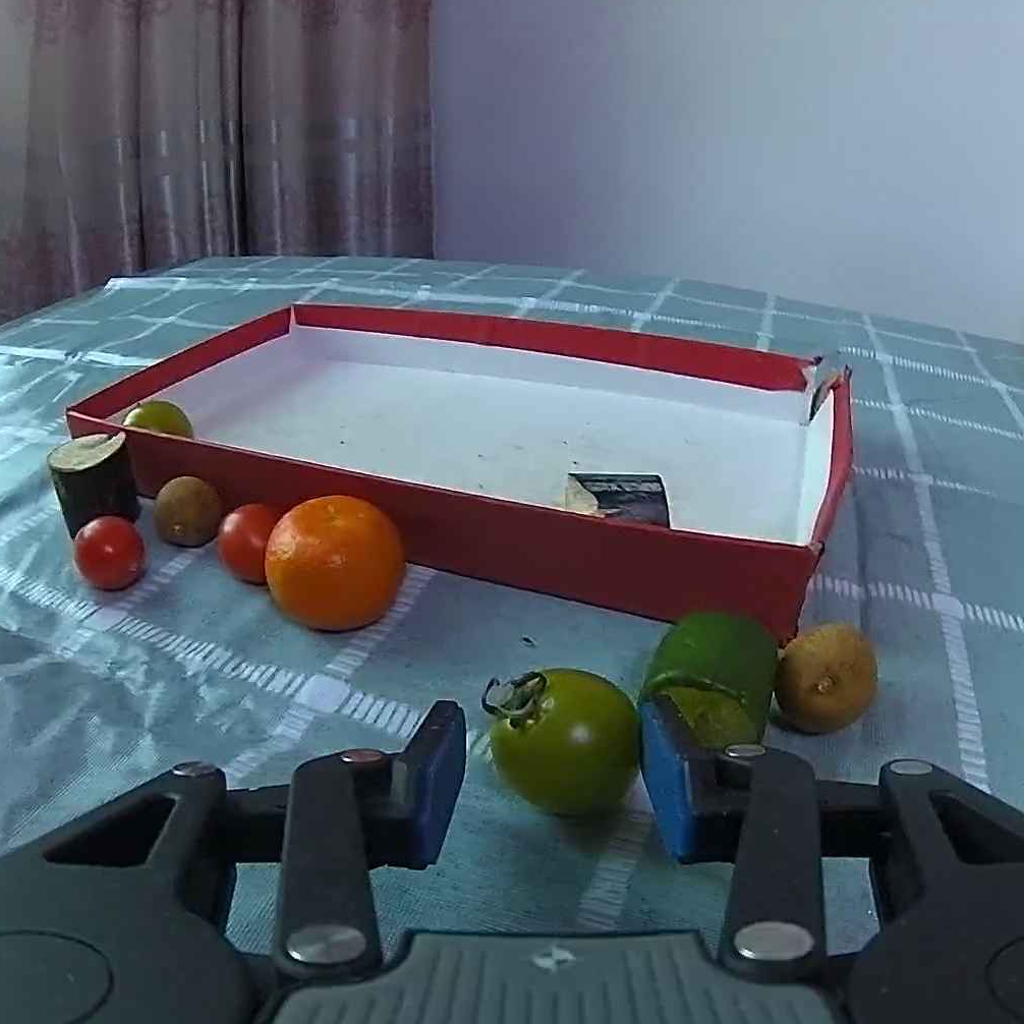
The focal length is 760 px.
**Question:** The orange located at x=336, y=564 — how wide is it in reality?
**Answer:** ~43 mm

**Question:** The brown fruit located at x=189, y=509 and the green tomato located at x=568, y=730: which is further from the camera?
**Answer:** The brown fruit

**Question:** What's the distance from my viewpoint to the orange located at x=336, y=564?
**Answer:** ~214 mm

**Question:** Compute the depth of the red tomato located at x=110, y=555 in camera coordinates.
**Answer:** ~229 mm

